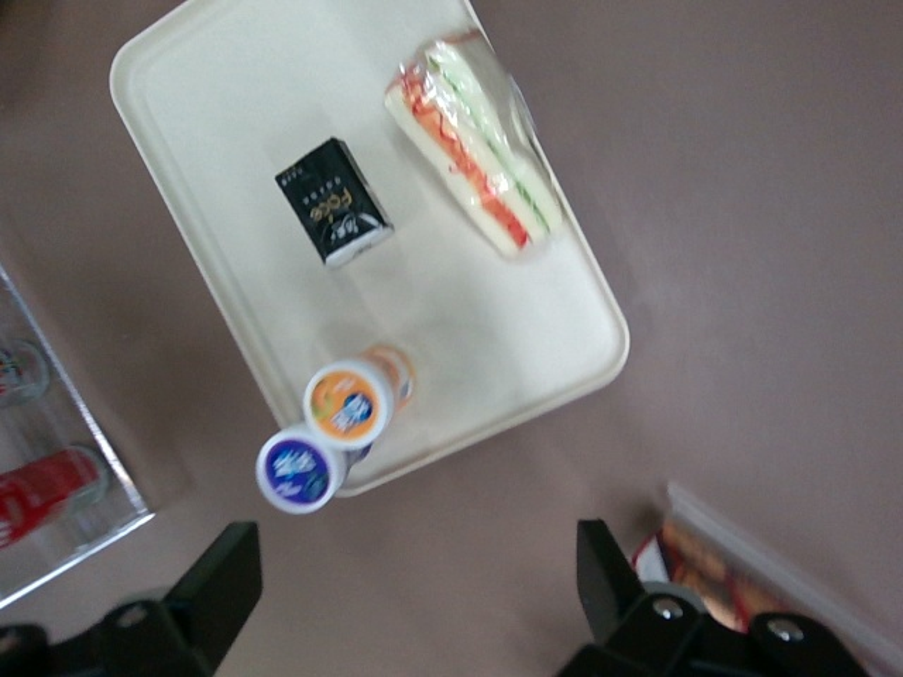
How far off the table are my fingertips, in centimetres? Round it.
Approx. 25 centimeters
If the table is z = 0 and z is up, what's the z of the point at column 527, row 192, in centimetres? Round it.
Approx. 4 centimeters
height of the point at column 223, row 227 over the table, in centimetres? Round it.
Approx. 0 centimeters
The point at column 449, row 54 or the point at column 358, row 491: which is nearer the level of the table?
The point at column 358, row 491
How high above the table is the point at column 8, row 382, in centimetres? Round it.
Approx. 3 centimeters
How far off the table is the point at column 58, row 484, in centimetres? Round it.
Approx. 5 centimeters
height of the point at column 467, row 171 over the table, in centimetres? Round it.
Approx. 6 centimeters
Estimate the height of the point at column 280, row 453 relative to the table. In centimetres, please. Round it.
Approx. 8 centimeters
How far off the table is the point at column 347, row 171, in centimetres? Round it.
Approx. 3 centimeters
